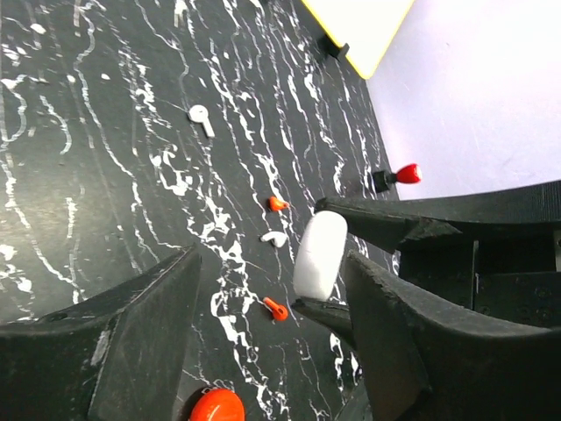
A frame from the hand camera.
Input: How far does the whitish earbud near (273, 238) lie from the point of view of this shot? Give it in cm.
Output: 37.9 cm
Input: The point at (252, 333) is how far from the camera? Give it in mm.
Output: 332 mm
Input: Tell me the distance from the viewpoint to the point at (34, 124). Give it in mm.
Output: 221 mm
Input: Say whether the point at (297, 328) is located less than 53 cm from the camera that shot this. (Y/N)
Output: Y
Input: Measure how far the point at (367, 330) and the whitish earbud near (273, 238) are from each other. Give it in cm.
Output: 27.4 cm
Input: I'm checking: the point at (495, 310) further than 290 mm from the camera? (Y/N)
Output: N
